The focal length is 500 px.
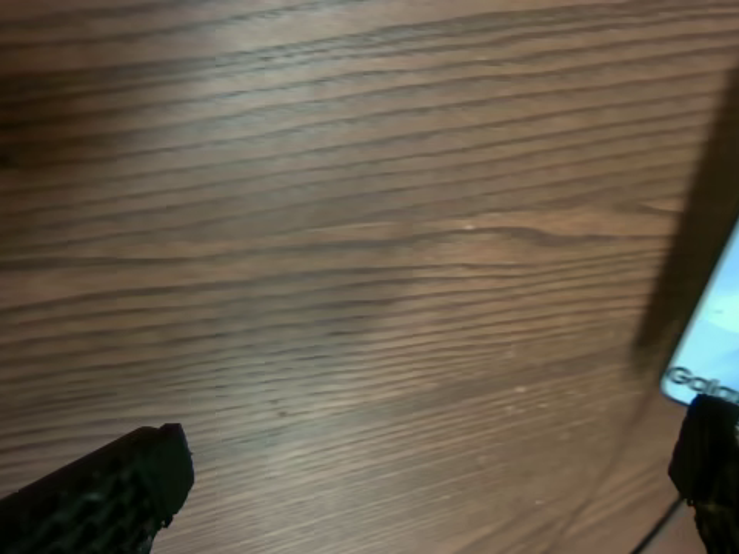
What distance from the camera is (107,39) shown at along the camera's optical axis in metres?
0.13

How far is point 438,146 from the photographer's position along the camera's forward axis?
170 millimetres

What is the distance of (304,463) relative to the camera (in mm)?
197

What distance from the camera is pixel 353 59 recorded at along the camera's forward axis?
0.15m

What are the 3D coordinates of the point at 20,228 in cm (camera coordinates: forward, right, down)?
(13.8, -9.1, -1.3)

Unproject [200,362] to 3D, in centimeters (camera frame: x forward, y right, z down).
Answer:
(16.8, -5.4, 2.8)

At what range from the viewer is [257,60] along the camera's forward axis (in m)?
0.14

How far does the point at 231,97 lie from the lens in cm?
14.4

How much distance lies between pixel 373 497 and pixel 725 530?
0.516 ft

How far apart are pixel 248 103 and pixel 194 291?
5.9cm

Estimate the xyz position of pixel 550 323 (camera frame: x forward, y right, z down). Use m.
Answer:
(0.217, 0.081, 0.021)

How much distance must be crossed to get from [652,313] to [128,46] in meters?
0.24

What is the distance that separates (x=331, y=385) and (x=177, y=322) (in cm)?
5.9

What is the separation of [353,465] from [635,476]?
18.8cm

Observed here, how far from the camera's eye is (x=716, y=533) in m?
0.08

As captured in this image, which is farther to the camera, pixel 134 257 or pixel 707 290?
pixel 707 290

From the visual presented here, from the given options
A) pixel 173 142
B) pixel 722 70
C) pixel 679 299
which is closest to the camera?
pixel 173 142

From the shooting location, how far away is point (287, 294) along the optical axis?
0.558 feet

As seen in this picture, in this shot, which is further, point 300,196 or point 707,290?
point 707,290

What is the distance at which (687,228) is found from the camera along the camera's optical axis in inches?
8.93

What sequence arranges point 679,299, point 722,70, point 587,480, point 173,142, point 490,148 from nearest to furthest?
1. point 173,142
2. point 490,148
3. point 722,70
4. point 679,299
5. point 587,480

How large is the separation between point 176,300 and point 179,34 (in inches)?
2.96

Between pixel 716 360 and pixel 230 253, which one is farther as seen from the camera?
pixel 716 360
